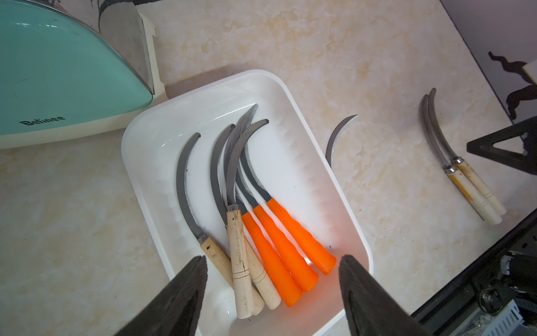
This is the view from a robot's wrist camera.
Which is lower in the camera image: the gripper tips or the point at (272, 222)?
The gripper tips.
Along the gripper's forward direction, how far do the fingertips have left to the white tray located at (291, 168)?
23.5 cm.
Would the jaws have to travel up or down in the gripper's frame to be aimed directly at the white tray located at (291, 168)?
Down.
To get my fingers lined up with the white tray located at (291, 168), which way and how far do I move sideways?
3.9 cm to the right.
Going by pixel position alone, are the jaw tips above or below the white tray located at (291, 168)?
Below.
